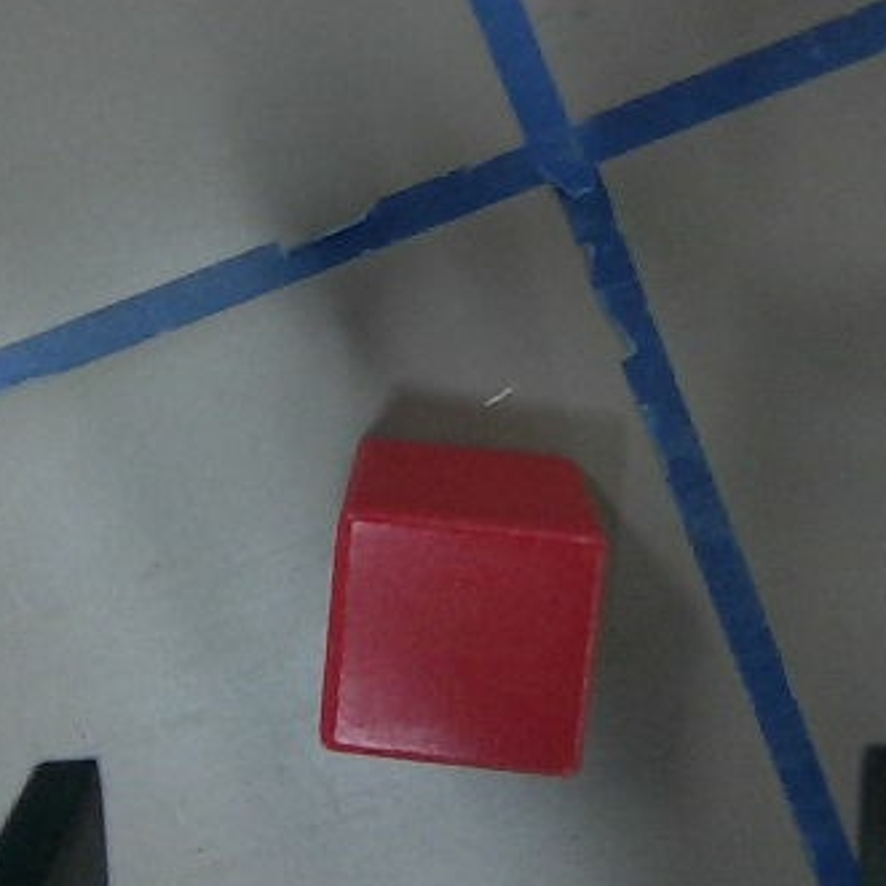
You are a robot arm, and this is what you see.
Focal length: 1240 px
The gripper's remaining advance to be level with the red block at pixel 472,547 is 7 centimetres.
